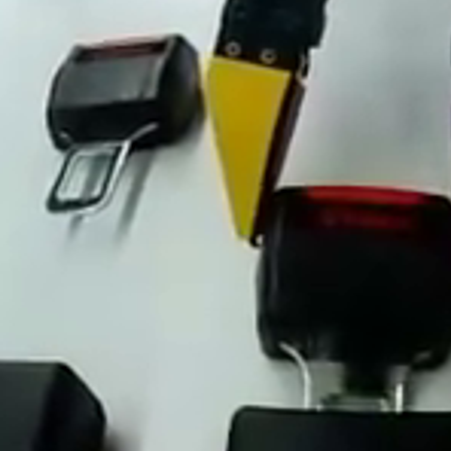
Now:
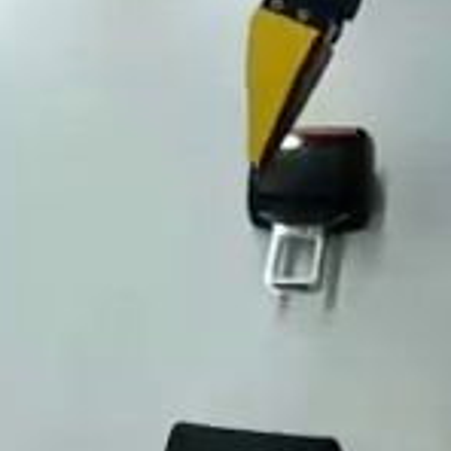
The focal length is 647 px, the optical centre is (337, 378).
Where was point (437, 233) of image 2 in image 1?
hidden
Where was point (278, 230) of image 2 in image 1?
[76, 150]
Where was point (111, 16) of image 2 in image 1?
out of view
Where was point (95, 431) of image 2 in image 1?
out of view
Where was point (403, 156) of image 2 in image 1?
hidden
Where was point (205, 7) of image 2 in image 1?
out of view
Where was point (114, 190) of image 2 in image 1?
out of view
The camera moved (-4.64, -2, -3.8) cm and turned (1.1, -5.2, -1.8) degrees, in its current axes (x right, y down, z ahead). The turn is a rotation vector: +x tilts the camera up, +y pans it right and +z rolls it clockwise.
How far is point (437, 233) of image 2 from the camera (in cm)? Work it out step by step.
Same point in image 1: hidden, so can't triangulate
Depth ≈ 25.7 cm
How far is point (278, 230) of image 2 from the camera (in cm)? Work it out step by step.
Same point in image 1: (76, 150)
Lens distortion: too large to triangulate
Depth ≈ 25.4 cm
